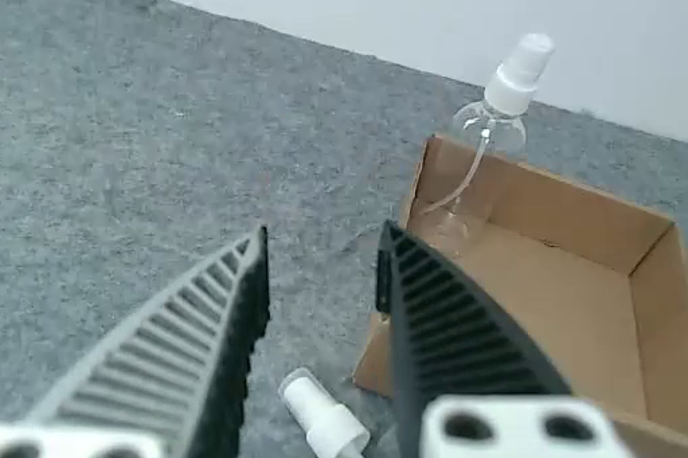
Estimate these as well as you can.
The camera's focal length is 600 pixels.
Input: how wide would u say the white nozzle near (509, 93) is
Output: I'd put it at 2.0cm.
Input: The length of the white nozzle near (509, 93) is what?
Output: Around 4.9cm, longest side.
